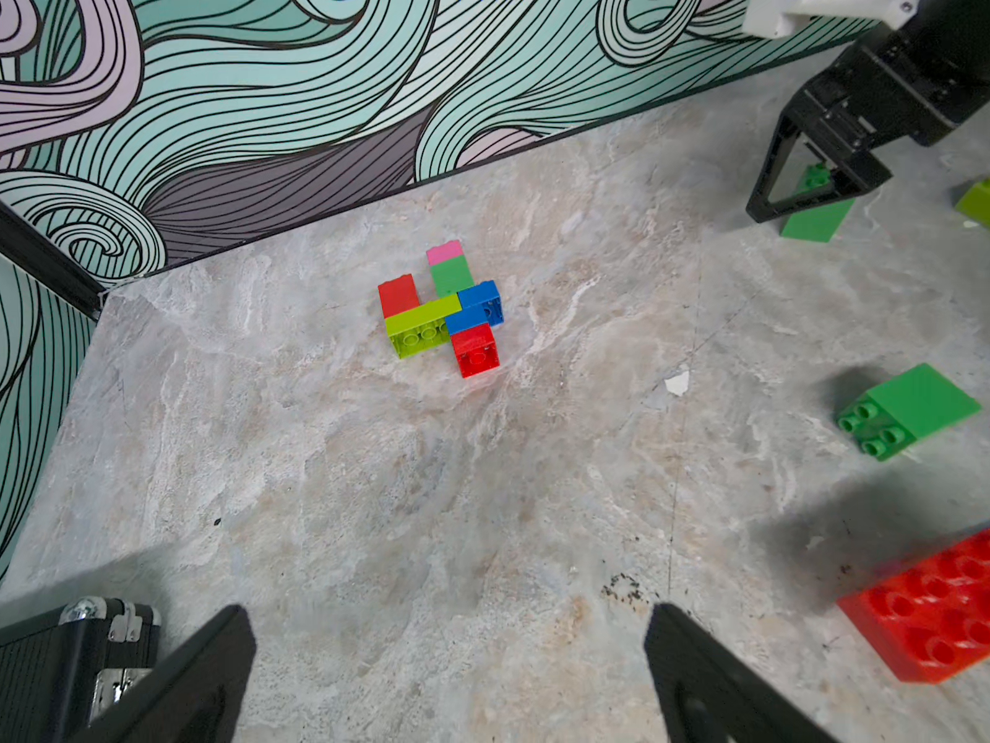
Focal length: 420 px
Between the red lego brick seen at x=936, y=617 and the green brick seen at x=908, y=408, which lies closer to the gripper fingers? red lego brick
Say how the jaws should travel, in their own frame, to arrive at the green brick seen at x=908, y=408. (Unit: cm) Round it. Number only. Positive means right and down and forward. [26, 3, 14]
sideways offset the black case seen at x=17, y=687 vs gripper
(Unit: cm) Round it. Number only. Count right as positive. -24
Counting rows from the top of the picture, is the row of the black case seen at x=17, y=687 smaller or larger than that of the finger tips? larger
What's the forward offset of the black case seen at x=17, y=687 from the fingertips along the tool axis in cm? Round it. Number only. 7
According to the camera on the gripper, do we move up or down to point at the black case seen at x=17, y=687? down
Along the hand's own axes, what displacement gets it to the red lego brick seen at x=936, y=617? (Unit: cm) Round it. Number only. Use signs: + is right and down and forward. [20, 7, 5]
